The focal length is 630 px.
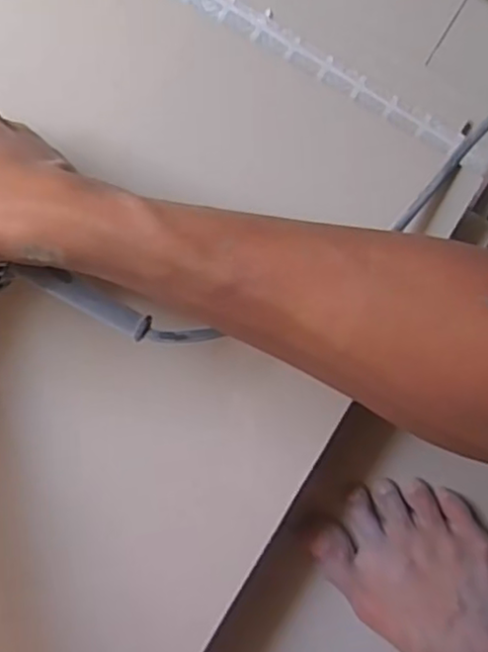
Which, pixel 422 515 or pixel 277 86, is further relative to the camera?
pixel 422 515

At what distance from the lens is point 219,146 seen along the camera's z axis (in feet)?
1.275

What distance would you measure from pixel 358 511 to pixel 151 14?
0.365 metres

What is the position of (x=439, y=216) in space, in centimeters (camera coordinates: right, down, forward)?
(11.5, -6.6, 37.0)

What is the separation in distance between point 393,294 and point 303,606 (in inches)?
12.89

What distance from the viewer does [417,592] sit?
0.461 meters

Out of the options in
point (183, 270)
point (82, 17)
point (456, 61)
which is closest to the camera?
point (183, 270)

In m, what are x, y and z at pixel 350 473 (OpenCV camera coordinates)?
(0.077, 0.104, 0.476)

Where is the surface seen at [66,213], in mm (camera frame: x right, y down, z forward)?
(-68, -43, 236)

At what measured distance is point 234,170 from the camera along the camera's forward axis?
39.1 cm

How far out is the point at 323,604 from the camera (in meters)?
0.477

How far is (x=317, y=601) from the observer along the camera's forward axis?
1.573 ft

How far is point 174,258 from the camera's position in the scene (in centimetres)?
23.9

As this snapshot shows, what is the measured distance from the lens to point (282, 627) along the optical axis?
490mm

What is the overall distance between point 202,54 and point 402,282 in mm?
224

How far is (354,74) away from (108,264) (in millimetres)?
239

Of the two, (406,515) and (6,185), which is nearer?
(6,185)

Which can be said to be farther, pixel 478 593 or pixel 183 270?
pixel 478 593

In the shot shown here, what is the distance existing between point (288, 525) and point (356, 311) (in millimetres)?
293

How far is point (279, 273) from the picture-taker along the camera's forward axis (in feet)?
0.781

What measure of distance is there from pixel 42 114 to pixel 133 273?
189mm

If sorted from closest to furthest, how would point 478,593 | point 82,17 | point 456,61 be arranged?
point 82,17
point 456,61
point 478,593

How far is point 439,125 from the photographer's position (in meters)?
0.400
